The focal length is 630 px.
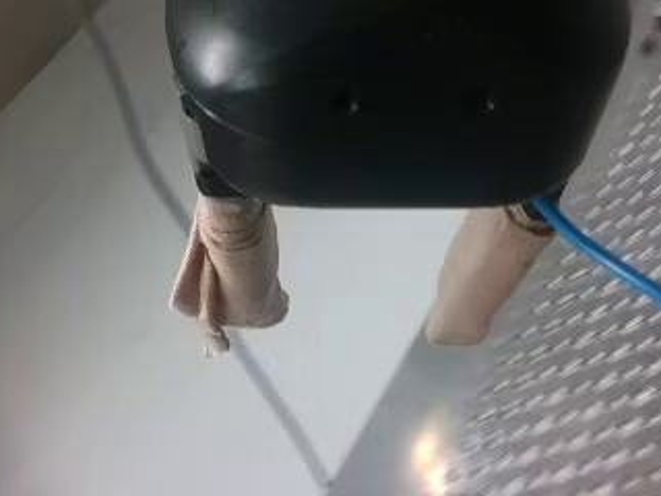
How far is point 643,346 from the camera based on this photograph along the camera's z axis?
360 mm

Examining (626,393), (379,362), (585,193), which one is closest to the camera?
(626,393)

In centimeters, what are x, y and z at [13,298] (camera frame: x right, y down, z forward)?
(-79.3, 12.7, 156.8)

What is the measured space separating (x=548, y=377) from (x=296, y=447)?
32.42 inches

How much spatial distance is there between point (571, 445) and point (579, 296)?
0.096 m

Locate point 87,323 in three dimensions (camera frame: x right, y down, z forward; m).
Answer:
(-0.556, 0.173, 1.435)

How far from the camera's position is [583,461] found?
0.334 metres

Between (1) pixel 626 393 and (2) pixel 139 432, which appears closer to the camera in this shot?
(1) pixel 626 393

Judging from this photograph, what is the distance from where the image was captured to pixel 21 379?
4.607ft

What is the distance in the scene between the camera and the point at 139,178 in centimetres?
167.9

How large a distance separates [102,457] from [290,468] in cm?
39.9

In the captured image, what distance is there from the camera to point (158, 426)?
4.022 ft

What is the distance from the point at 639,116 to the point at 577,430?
24.7cm

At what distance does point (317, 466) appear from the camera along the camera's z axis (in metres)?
1.086

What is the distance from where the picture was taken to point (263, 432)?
1152mm

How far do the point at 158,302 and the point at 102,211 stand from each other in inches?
15.47

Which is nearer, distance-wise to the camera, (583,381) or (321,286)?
(583,381)

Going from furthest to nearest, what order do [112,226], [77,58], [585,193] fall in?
[77,58], [112,226], [585,193]

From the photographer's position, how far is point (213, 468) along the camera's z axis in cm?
114.5

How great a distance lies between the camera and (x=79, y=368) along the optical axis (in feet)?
4.490

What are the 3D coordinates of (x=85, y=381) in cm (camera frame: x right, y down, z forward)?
(-52.7, 28.7, 134.5)

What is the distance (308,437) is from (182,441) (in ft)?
0.843

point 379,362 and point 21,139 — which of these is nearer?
point 379,362
